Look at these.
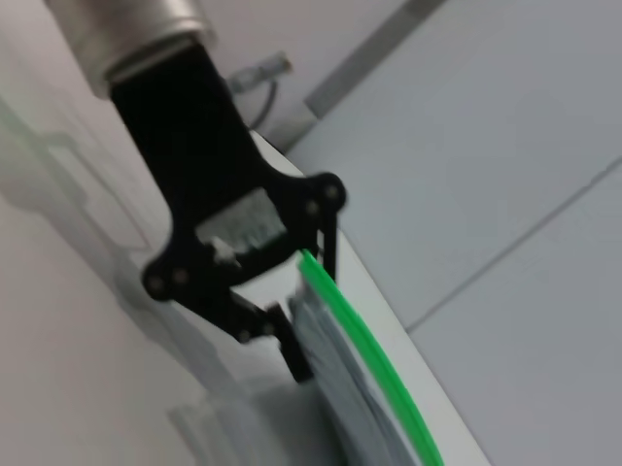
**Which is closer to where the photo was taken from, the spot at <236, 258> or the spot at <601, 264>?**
Of the spot at <236, 258> and the spot at <601, 264>, the one in front from the camera's view is the spot at <236, 258>.

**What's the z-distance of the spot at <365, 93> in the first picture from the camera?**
The distance between the lens and the spot at <365, 93> in the first picture is 77.0 centimeters.

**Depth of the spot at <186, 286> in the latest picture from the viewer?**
Relative to the camera, the spot at <186, 286> in the latest picture sits at a depth of 19.8 centimeters.

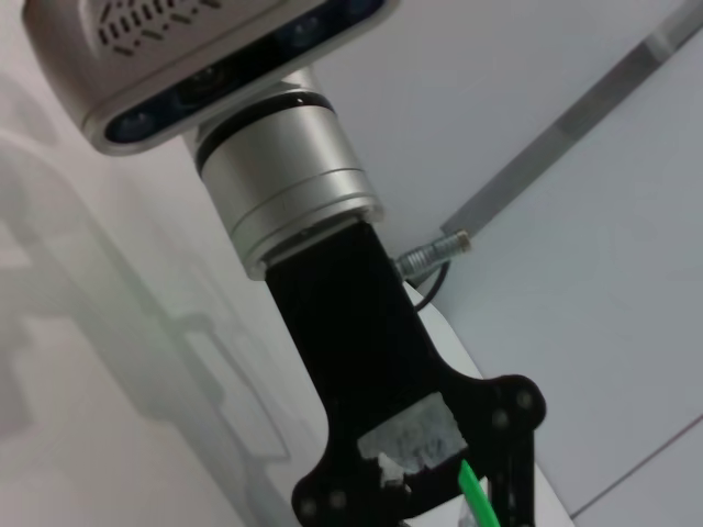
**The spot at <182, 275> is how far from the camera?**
Along the camera's viewing axis, the spot at <182, 275> is 29.4 centimeters out.

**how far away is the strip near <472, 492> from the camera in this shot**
The z-distance from the camera to the strip near <472, 492> is 17.2 centimeters.

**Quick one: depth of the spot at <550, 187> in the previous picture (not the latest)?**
From where the picture was taken, the spot at <550, 187> in the previous picture (not the latest) is about 60.4 centimeters away.

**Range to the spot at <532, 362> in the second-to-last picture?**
Relative to the camera, the spot at <532, 362> in the second-to-last picture sits at a depth of 56.7 centimeters.

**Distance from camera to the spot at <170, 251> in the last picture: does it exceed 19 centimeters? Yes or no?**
yes

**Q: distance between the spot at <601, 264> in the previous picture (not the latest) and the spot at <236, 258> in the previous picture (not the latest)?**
The estimated distance from the spot at <236, 258> in the previous picture (not the latest) to the spot at <601, 264> in the previous picture (not the latest) is 46.7 centimeters.

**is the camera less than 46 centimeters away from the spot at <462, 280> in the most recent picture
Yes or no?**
no

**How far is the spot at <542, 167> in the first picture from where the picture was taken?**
The range from the camera to the spot at <542, 167> in the first picture is 61.4 centimeters.

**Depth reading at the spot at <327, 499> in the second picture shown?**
The spot at <327, 499> in the second picture shown has a depth from the camera of 18.6 centimeters.

